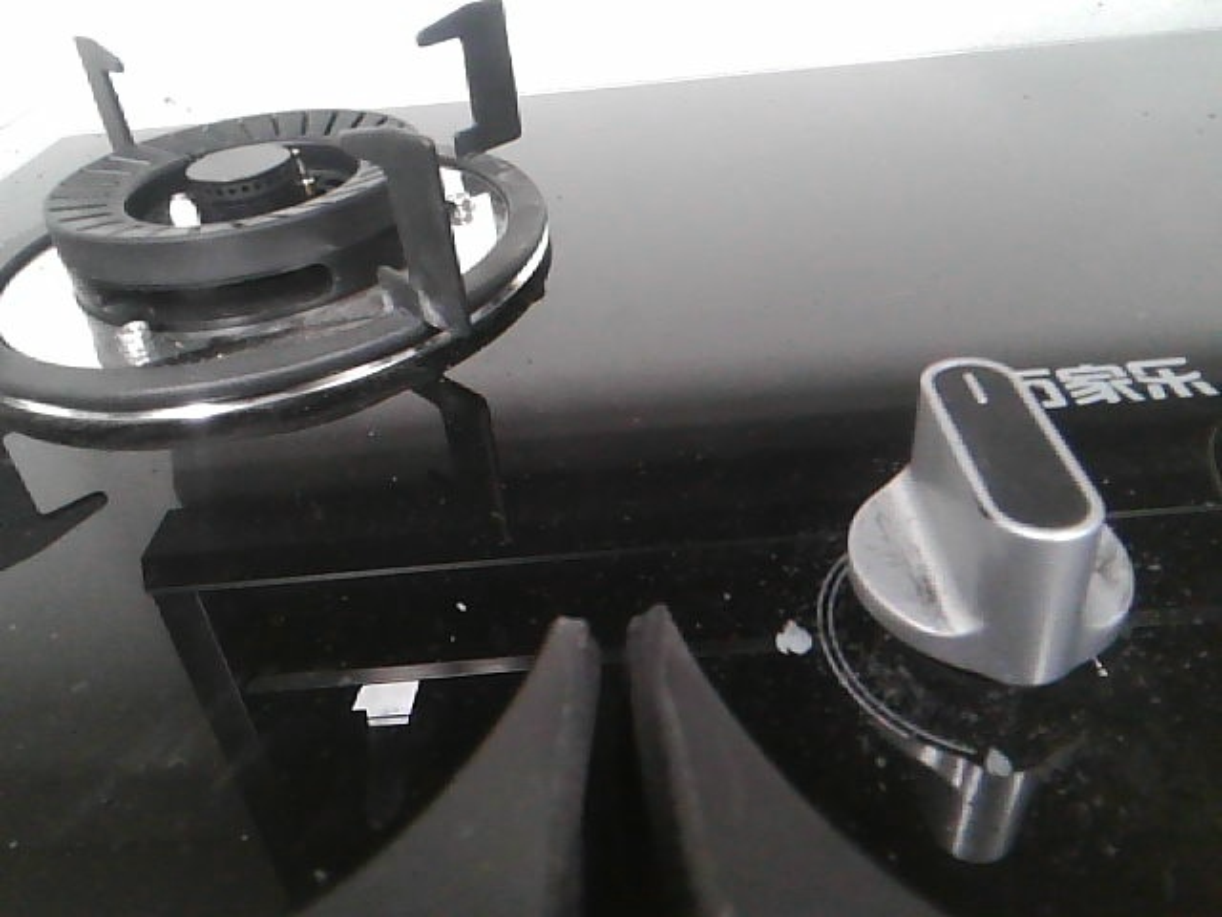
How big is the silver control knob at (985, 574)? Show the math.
Actual size ≈ 4.0 cm
Endpoints: (944, 662), (1055, 429)
Apparent size = √((1055 - 944)² + (662 - 429)²) = 258 px
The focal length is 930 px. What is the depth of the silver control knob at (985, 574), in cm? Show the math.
Distance from the camera = focal length × actual size / apparent size = 930 × 4.0 / 258 = 14.4 cm
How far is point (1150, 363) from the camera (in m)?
0.243
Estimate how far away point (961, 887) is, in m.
0.127
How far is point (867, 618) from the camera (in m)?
0.169
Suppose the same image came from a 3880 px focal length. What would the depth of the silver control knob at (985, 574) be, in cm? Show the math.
Distance from the camera = focal length × actual size / apparent size = 3880 × 4.0 / 258 = 60.2 cm
